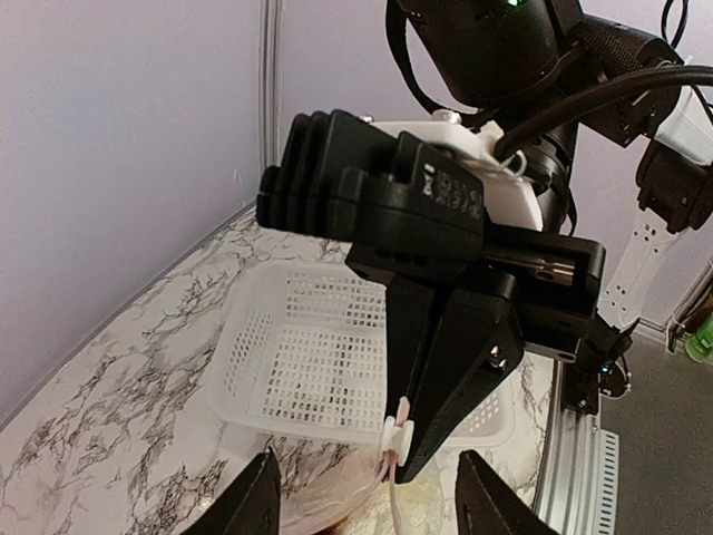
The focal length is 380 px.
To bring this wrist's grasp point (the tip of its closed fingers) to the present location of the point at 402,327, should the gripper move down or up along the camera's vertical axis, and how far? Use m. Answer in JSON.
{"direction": "up", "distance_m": 0.034}

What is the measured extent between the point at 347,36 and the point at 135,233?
54.1cm

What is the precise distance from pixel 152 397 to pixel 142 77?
486 mm

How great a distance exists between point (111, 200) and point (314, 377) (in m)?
0.43

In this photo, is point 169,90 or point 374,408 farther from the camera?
point 169,90

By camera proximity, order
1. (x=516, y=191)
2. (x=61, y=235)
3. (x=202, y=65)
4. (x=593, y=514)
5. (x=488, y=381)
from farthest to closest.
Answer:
(x=202, y=65), (x=61, y=235), (x=593, y=514), (x=488, y=381), (x=516, y=191)

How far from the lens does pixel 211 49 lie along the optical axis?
1.870ft

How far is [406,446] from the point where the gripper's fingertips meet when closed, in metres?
0.04

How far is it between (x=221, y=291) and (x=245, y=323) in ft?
0.58

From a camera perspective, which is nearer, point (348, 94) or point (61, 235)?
point (61, 235)

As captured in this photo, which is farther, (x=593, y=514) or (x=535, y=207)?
(x=593, y=514)

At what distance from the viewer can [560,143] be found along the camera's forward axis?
15.0 cm

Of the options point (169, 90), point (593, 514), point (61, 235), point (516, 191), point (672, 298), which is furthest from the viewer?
point (672, 298)

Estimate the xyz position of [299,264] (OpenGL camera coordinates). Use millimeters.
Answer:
(-108, 17, -624)

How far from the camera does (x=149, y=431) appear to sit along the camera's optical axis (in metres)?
0.42

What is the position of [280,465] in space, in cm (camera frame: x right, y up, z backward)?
(-10.3, -23.5, -41.7)

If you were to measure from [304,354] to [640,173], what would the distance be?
1.671ft

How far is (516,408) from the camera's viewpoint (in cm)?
50.9

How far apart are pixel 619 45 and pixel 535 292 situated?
0.445 ft

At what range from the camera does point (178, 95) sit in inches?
21.70

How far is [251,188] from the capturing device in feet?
2.80

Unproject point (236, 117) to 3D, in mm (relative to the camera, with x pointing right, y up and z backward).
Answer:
(-268, 332, -717)

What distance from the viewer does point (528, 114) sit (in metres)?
0.14

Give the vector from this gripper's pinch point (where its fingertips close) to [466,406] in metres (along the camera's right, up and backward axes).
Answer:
(0.042, -0.002, -0.054)

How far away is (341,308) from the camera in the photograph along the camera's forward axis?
2.070 ft

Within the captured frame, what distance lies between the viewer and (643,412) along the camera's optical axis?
0.50 meters

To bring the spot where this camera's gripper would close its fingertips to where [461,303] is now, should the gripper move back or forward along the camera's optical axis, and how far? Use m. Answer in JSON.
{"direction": "forward", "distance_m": 0.029}
